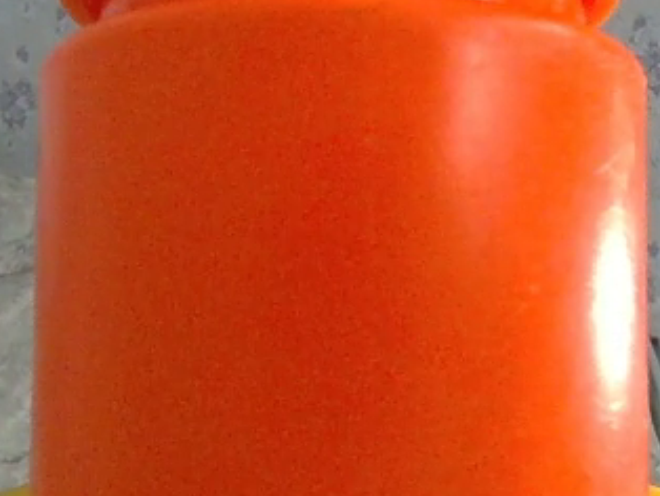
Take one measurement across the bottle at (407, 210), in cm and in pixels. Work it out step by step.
True span ≈ 4.6 cm
Edge pixels: (40, 210), (646, 210)
Span in pixels = 646 - 40 = 606 px
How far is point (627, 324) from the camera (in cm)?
6.1
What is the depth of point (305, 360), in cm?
5.1
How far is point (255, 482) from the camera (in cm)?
5.2
